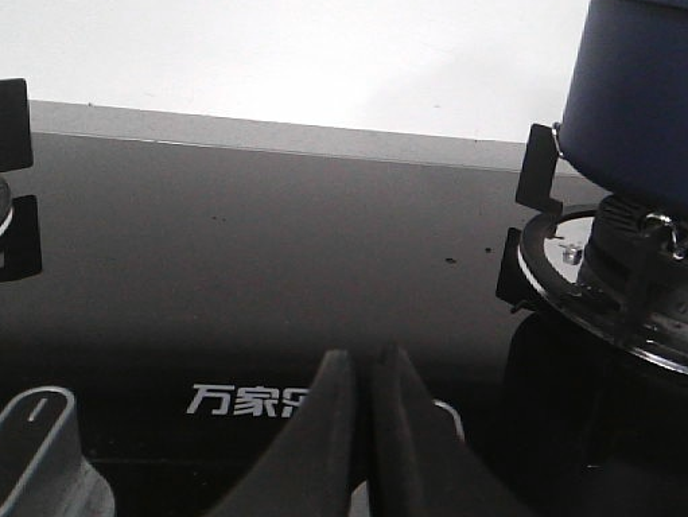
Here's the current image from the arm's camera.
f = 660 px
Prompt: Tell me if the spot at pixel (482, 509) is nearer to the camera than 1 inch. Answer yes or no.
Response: no

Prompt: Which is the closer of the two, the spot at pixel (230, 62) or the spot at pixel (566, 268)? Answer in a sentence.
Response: Out of the spot at pixel (230, 62) and the spot at pixel (566, 268), closest to the camera is the spot at pixel (566, 268).

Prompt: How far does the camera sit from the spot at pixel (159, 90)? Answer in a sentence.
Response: From the lens, the spot at pixel (159, 90) is about 21.4 inches away.

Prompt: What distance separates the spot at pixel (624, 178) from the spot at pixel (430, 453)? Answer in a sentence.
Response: Measured point to point, the spot at pixel (624, 178) and the spot at pixel (430, 453) are 8.9 inches apart.

